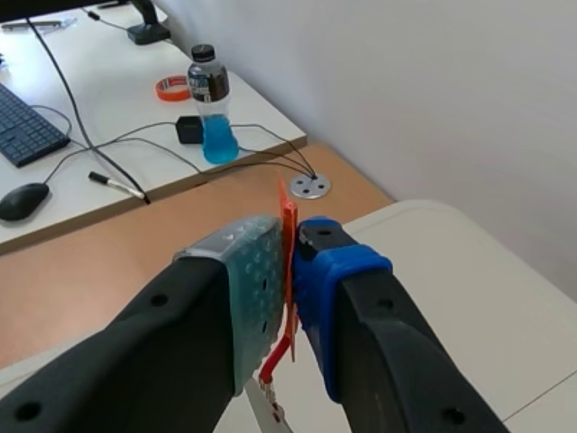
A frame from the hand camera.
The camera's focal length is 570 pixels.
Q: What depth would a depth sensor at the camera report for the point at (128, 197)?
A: 1.038 metres
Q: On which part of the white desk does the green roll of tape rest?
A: The roll of tape is orange-red, not green.
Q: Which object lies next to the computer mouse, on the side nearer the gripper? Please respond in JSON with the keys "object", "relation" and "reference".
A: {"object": "marker pen", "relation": "next to", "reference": "computer mouse"}
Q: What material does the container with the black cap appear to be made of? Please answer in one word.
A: Plastic
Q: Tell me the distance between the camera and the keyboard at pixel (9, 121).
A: 1.255 metres
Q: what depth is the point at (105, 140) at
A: 1.193 metres
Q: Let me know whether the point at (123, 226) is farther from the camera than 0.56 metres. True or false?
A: True
